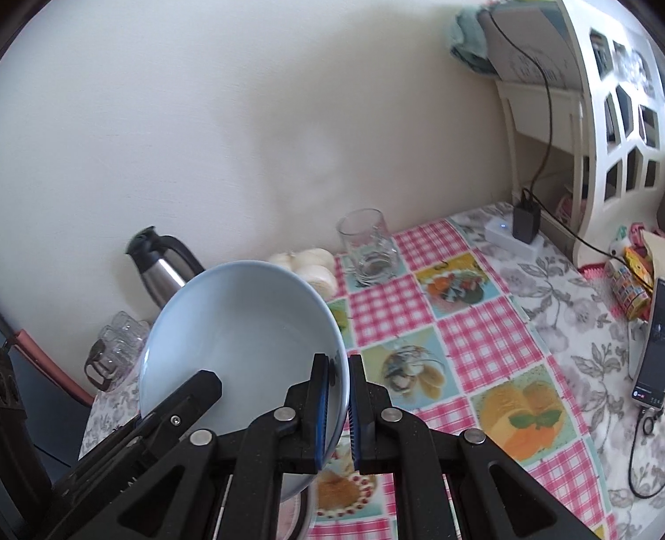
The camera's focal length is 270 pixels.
**what is distance of point [325, 387] to the camera
Answer in centimeters. Say it as you would aloud.**
Nine centimetres.

**From the camera, how far is point [368, 79], in centimeters? Say it as you would aloud.**
Forty-two centimetres.

**Need the farther of point [390, 444] and point [373, 85] from the camera.**
Point [373, 85].

**How far does the camera sit from point [486, 140], in centimeters? Say it as you would aloud.**
Forty-nine centimetres.

